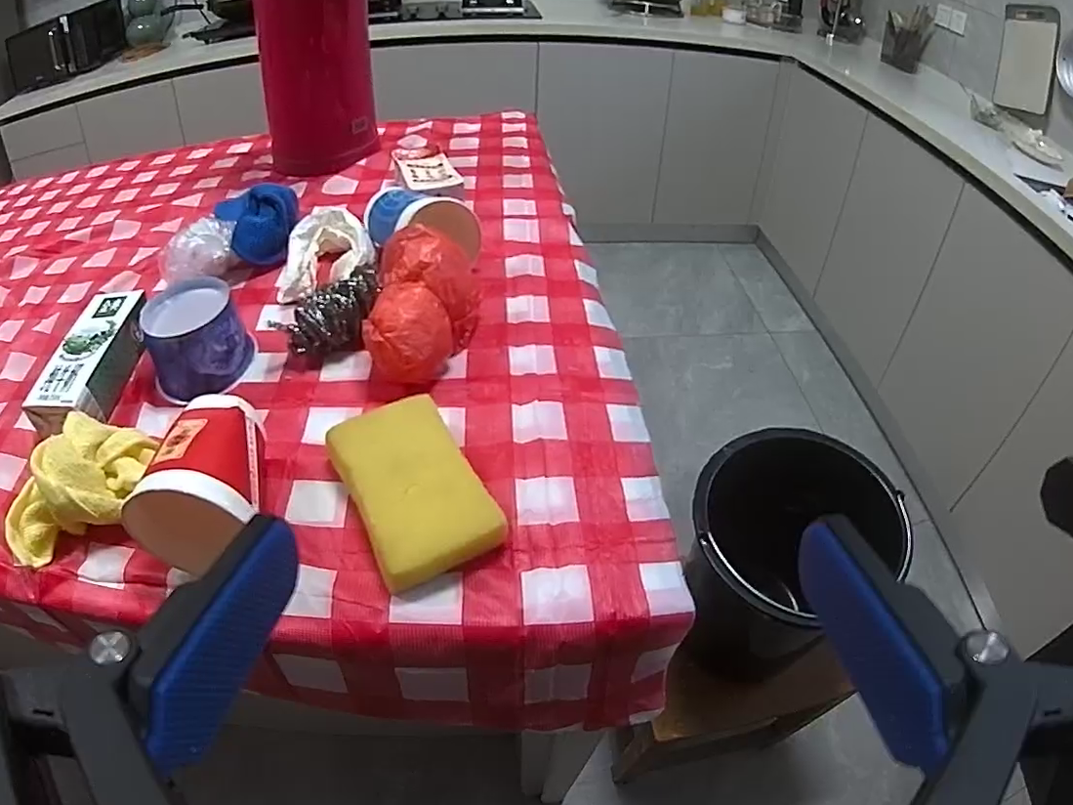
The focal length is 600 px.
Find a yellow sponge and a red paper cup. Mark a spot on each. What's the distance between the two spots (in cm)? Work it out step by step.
Yellow sponge: at (414, 494), depth ≈ 28.2 cm
Red paper cup: at (199, 475), depth ≈ 23.7 cm
Offset across the image ≈ 9.5 cm
Depth offset = 28.2 - 23.7 = 4.5 cm
Distance = √(offset across the image² + depth offset²) = √(9.5² + 4.5²) = 10.5 cm
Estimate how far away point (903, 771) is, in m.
0.801
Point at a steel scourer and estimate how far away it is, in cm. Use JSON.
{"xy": [331, 318], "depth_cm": 37.4}
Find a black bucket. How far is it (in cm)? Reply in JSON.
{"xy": [787, 539], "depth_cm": 68.4}
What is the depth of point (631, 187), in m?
2.033
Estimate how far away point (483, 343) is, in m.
0.404
